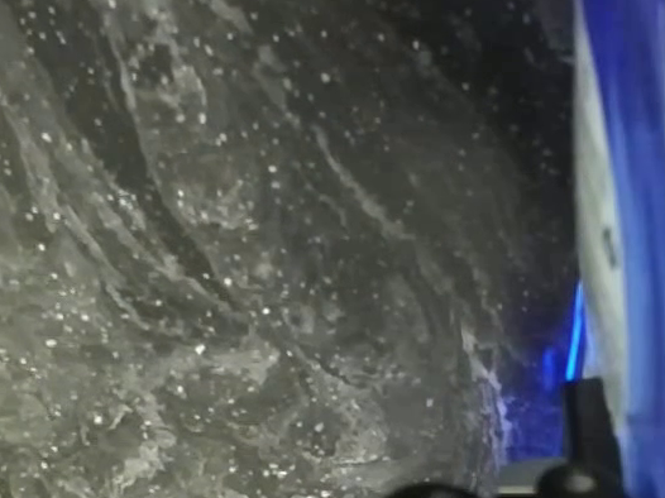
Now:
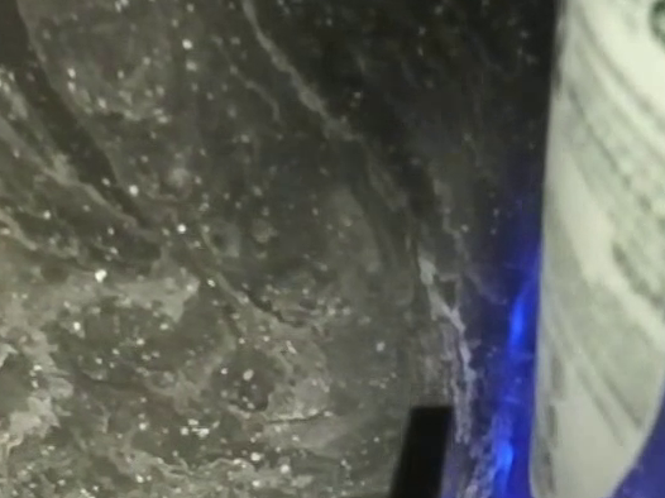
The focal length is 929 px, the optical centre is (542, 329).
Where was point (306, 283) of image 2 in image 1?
[367, 353]
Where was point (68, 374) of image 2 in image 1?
[172, 428]
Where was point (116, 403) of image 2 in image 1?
[211, 451]
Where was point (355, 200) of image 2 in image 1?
[408, 285]
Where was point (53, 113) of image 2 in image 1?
[165, 224]
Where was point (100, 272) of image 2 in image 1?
[200, 346]
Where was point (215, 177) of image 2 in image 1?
[293, 270]
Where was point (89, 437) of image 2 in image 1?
[188, 479]
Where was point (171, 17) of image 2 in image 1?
[260, 148]
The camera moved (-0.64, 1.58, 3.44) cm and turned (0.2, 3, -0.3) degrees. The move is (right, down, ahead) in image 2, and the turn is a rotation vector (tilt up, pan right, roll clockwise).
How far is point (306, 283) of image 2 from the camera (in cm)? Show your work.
In image 1: (367, 353)
Lens distortion: small
Corrected for the turn = (367, 353) rotated by (-0.2, -3, 0.3) degrees = (316, 355)
Disparity in y = 355 - 283 = 72 px
Pixels from centre = 355 - 329 = 26 px
Depth = (focal length * move down - pixels from centre * move ahead) / disparity = (929 * 1.58 - 26 * 3.44) / 72 = (1467.82 - 89.44) / 72 = 1378.38 / 72 = 19.1 cm
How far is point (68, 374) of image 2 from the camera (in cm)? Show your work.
In image 1: (172, 428)
Lens distortion: small
Corrected for the turn = (172, 428) rotated by (-0.2, -3, 0.3) degrees = (114, 431)
Disparity in y = 431 - 374 = 57 px
Pixels from centre = 431 - 329 = 102 px
Depth = (focal length * move down - pixels from centre * move ahead) / disparity = (929 * 1.58 - 102 * 3.44) / 57 = (1467.82 - 350.88) / 57 = 1116.94 / 57 = 19.6 cm
